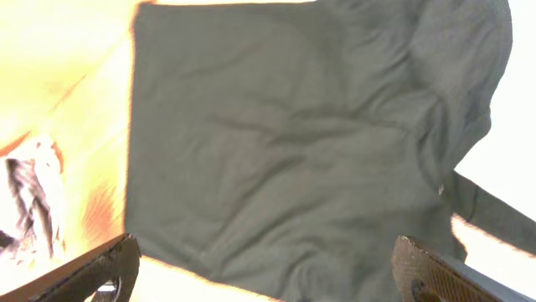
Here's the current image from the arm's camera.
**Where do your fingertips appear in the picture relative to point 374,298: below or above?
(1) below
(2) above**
(2)

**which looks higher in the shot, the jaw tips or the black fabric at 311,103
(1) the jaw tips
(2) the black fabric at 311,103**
(2)

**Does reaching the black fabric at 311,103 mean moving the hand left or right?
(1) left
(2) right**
(2)

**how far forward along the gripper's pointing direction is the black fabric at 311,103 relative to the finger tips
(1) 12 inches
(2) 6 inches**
(1)

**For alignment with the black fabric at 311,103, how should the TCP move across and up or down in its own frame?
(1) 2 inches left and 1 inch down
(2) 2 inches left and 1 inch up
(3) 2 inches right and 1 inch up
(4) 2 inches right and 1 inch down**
(4)

